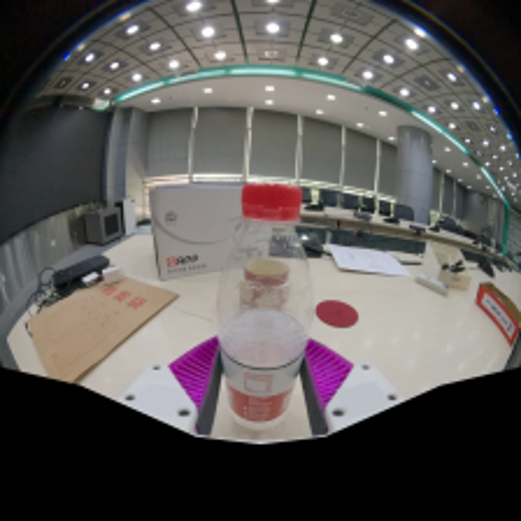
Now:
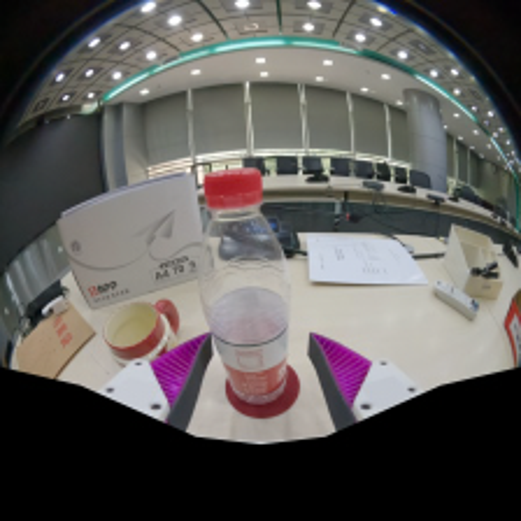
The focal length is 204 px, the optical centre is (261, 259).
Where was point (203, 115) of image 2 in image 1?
[205, 134]
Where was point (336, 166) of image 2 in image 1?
[324, 197]
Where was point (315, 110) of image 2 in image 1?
[310, 142]
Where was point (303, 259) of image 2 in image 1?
[328, 257]
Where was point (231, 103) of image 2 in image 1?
[233, 126]
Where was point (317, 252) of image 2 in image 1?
[338, 254]
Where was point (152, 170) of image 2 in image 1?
[149, 182]
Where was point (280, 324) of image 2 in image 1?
moved
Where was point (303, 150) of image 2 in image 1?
[295, 179]
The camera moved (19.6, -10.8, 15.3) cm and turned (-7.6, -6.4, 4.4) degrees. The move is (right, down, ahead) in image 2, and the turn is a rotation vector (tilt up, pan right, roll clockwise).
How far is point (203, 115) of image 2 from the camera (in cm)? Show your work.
In image 1: (205, 134)
Lens distortion: too large to triangulate
Depth ≈ 378.5 cm
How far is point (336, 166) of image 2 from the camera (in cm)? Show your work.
In image 1: (324, 197)
Lens distortion: too large to triangulate
Depth ≈ 429.9 cm
